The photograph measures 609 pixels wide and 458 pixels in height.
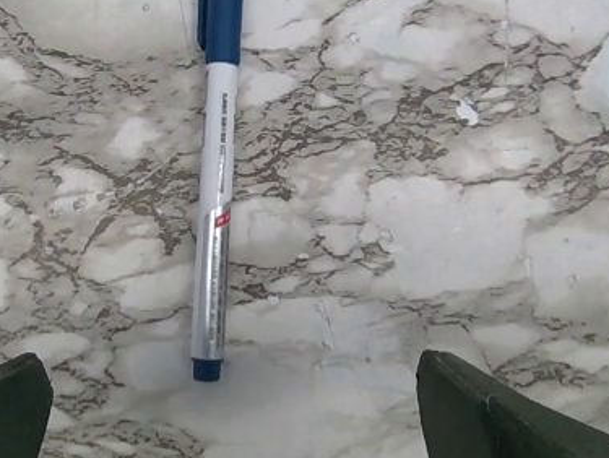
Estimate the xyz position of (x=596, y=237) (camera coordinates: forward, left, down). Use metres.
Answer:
(0.231, -0.103, 0.004)

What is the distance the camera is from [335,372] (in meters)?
0.213

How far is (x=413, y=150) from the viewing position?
220 mm

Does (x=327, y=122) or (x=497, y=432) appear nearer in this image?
(x=497, y=432)

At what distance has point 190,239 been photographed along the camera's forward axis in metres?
0.207

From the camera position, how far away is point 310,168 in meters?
0.214

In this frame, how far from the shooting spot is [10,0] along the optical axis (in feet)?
0.655

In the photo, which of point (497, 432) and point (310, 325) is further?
point (310, 325)

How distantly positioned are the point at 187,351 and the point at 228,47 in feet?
0.318

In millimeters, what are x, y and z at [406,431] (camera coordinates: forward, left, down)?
(217, -35, 70)

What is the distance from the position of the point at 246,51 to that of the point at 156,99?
33mm

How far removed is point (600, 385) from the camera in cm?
22.9

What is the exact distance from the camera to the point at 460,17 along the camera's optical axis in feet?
0.737

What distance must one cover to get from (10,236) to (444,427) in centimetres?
14.5

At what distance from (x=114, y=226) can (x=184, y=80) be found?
0.171ft

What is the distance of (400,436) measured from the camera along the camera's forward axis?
21.6 cm

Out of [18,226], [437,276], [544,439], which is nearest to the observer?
[544,439]

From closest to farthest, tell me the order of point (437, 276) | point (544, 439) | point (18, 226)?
point (544, 439) → point (18, 226) → point (437, 276)

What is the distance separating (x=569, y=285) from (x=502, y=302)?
1.00 inches

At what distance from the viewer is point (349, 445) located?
0.213 meters

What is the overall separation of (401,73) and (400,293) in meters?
0.073

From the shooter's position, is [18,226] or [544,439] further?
[18,226]

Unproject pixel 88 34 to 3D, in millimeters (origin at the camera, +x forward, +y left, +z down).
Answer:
(203, 69, -61)
